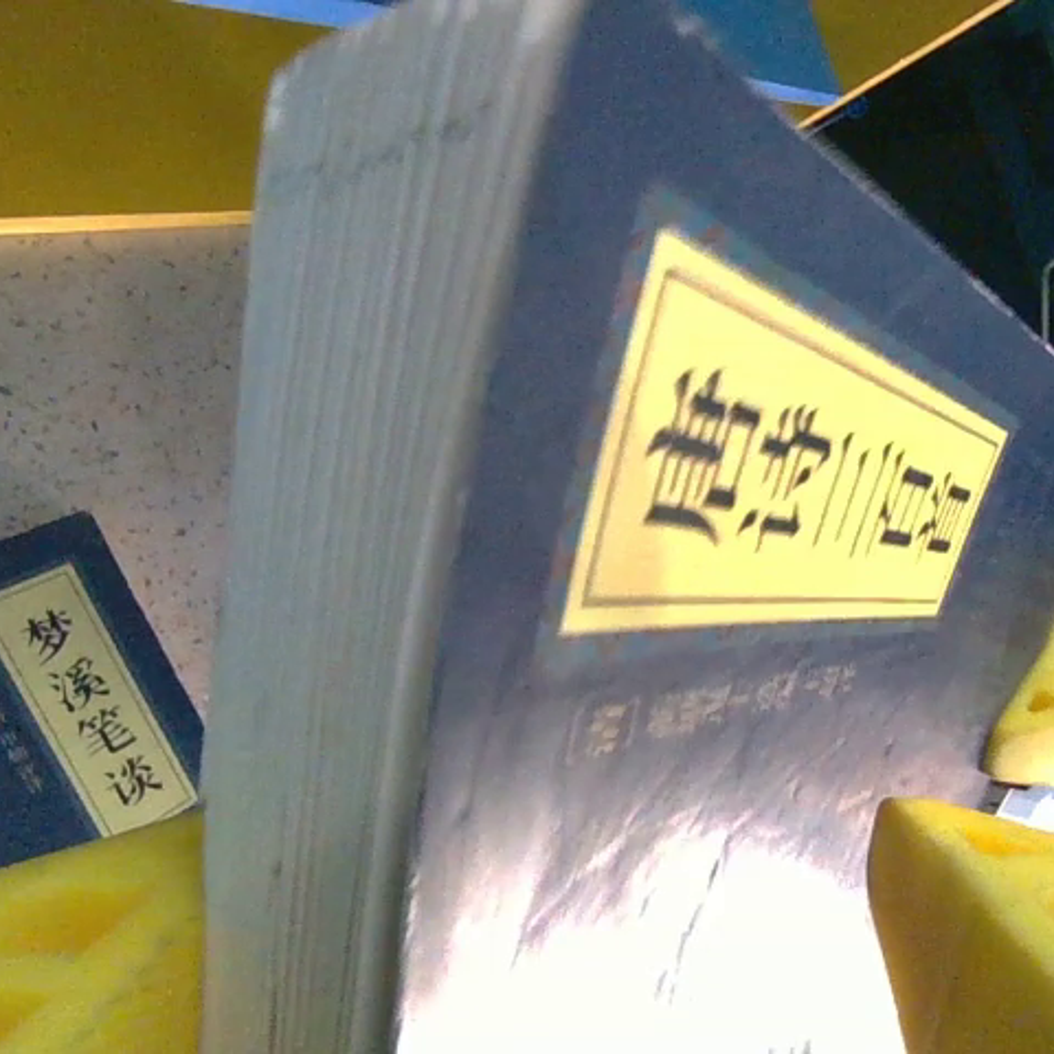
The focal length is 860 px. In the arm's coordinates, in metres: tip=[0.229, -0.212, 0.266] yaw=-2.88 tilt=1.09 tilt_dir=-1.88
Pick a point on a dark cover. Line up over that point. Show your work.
Dark cover: at (655, 791)
Where the gripper would land: (9, 840)
Gap right in the picture ≈ -0.010 m (measured parallel to the ground, though from here the point appears right of the landing spot)
Gap up in the picture ≈ 0.005 m
Picture right, in the arm's axes = (cos(yaw), sin(yaw)) = (cos(-2.88), sin(-2.88)) = (-0.966, -0.259)
Picture up, in the arm's axes = (-sin(yaw), cos(yaw)) = (0.259, -0.966)
Move = gap right × picture right + gap up × picture up = -0.010 × (-0.966, -0.259) + 0.005 × (0.259, -0.966) = (0.011, -0.002) m
Goal = tip + move = (0.229, -0.212) + (0.011, -0.002) = (0.240, -0.214) m
Length of the move = √(0.011² + (-0.002)²) = 0.011 m
Lined up to begin with (within 0.02 m)? 0.011 < 0.02, so yes
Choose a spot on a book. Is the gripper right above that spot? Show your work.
Book: at (45, 730)
Where the gripper would land: (9, 840)
Gap right in the picture ≈ 0.002 m
Gap up in the picture ≈ 0.034 m
Picture right, in the arm's axes = (cos(yaw), sin(yaw)) = (cos(-2.88), sin(-2.88)) = (-0.966, -0.259)
Picture up, in the arm's axes = (-sin(yaw), cos(yaw)) = (0.259, -0.966)
Move = gap right × picture right + gap up × picture up = 0.002 × (-0.966, -0.259) + 0.034 × (0.259, -0.966) = (0.007, -0.033) m
Goal = tip + move = (0.229, -0.212) + (0.007, -0.033) = (0.236, -0.245) m
Length of the move = √(0.007² + (-0.033)²) = 0.034 m
Lined up (within 0.02 m)? 0.034 ≥ 0.02, so no
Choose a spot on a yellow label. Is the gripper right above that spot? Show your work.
Yellow label: at (45, 626)
Where the gripper would land: (9, 840)
Gap right in the picture ≈ -0.005 m (measured parallel to the ground, though from here the point appears right of the landing spot)
Gap up in the picture ≈ 0.065 m
Picture right, in the arm's axes = (cos(yaw), sin(yaw)) = (cos(-2.88), sin(-2.88)) = (-0.966, -0.259)
Picture up, in the arm's axes = (-sin(yaw), cos(yaw)) = (0.259, -0.966)
Move = gap right × picture right + gap up × picture up = -0.005 × (-0.966, -0.259) + 0.065 × (0.259, -0.966) = (0.022, -0.061) m
Goal = tip + move = (0.229, -0.212) + (0.022, -0.061) = (0.251, -0.273) m
Length of the move = √(0.022² + (-0.061)²) = 0.065 m
Lined up (within 0.02 m)? 0.065 ≥ 0.02, so no
